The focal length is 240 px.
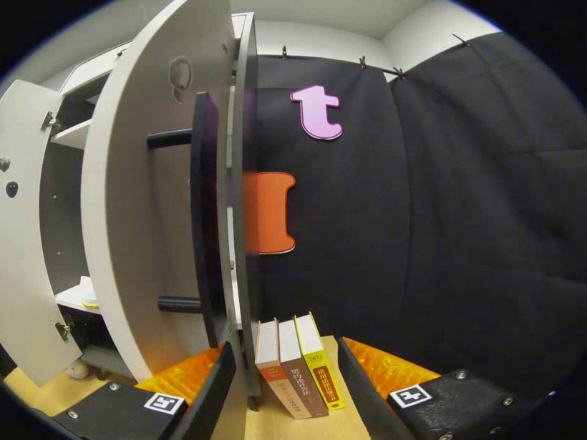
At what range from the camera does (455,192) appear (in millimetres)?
664

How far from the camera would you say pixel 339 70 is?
0.799 m

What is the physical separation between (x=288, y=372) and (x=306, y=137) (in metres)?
0.778

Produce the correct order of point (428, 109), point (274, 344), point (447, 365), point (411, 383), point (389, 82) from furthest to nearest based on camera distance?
point (389, 82), point (428, 109), point (447, 365), point (274, 344), point (411, 383)

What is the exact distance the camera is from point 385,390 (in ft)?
0.228

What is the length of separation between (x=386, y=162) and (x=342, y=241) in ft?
1.299

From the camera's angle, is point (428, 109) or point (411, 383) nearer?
point (411, 383)

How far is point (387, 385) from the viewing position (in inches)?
2.92

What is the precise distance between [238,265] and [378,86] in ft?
3.463

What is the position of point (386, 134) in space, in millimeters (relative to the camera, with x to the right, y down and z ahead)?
(380, -399, 815)

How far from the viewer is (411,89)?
0.791 metres

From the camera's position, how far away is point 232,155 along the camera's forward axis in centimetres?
28.9

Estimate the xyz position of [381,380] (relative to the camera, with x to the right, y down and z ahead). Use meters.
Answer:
(0.046, 0.089, 0.080)

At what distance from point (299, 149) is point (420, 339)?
966 mm

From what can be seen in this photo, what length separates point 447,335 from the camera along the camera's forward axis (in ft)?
1.963

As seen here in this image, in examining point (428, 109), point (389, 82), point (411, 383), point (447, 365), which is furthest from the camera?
point (389, 82)

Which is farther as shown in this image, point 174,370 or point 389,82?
point 389,82

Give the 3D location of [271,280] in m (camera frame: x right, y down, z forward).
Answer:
(-0.072, 0.232, 0.733)

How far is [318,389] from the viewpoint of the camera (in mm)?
326

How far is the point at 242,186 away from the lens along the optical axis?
298 mm

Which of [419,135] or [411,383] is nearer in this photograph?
[411,383]

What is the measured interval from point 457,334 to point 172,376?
0.900 metres

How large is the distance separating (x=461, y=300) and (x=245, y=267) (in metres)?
0.763
